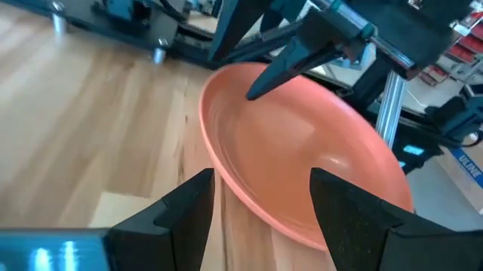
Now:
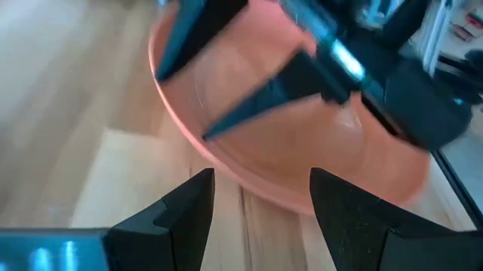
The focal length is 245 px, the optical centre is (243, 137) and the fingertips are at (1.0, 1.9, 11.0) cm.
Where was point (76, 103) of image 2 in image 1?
[76, 166]
